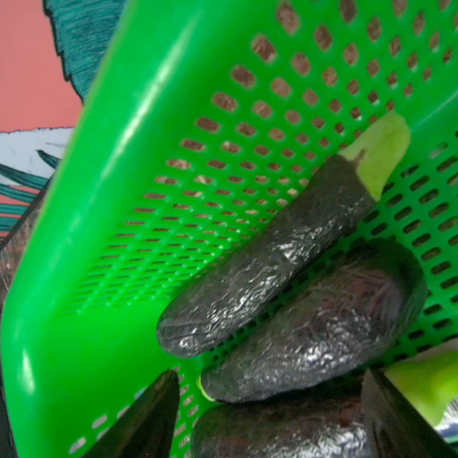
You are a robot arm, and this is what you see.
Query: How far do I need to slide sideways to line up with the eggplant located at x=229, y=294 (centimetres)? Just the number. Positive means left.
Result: +2.0
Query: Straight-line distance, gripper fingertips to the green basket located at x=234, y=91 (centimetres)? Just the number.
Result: 9.1
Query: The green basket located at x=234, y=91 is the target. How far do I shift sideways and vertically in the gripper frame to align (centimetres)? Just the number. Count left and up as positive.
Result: [+1.0, +8.9]
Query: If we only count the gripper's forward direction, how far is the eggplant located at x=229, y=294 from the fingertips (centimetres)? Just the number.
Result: 3.9
